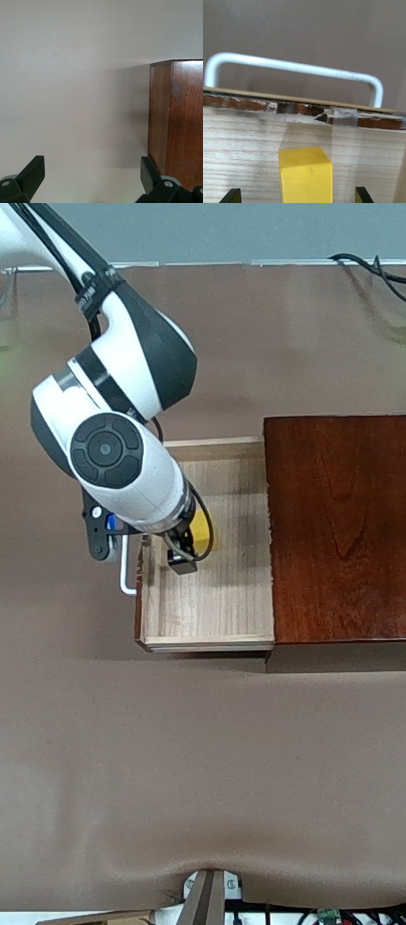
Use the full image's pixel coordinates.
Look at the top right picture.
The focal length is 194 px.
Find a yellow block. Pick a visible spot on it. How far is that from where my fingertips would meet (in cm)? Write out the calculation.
Where the fingertips would meet: at (299, 191), depth ≈ 16.4 cm
Yellow block: at (304, 179), depth ≈ 14.9 cm
Ahead = object depth − fingertip depth = 14.9 − 16.4 = -1.5 cm
Right of the fingertips ≈ 0.5 cm
Down from the fingertips ≈ -1.5 cm
Straight-line distance = √(ahead² + right² + down²) = √((-1.5)² + 0.5² + (-1.5)²) = 2.2 cm
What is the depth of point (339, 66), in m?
0.314
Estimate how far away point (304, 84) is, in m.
0.312
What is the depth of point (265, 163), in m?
0.218
